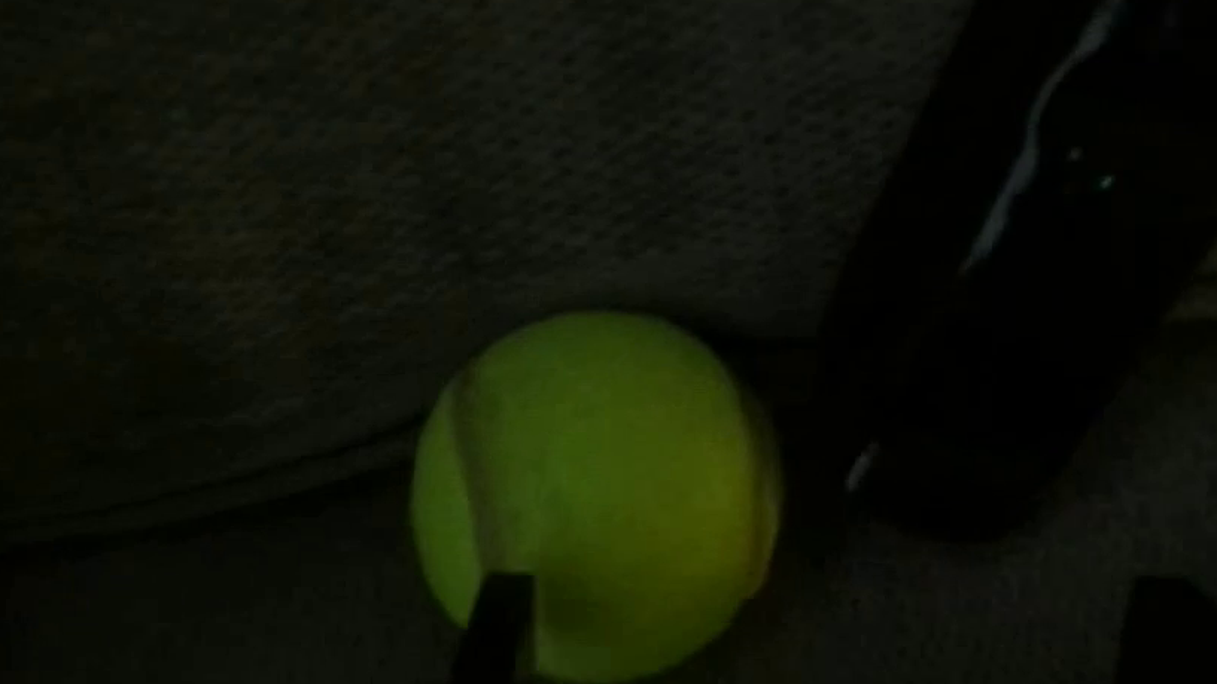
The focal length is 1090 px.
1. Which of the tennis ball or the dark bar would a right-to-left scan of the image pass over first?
the dark bar
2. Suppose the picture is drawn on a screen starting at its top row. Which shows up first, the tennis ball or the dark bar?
the dark bar
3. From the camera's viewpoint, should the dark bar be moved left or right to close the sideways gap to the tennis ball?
left
